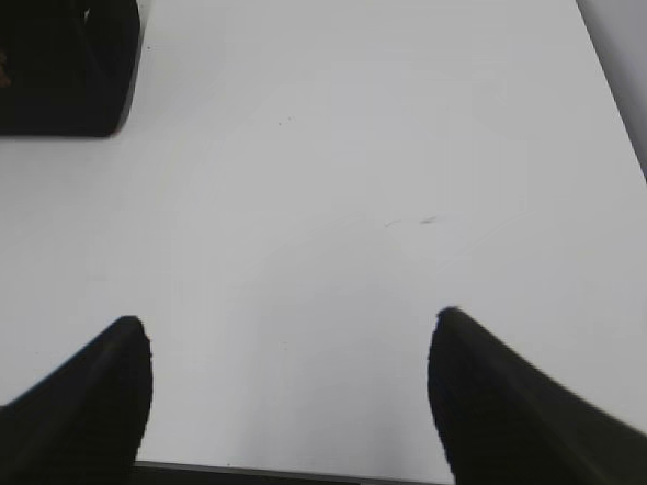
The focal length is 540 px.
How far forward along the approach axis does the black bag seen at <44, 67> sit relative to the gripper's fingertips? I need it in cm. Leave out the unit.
31.8
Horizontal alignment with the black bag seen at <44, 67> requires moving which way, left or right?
left
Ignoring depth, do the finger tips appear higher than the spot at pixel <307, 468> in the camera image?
yes
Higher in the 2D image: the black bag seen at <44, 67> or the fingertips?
the black bag seen at <44, 67>
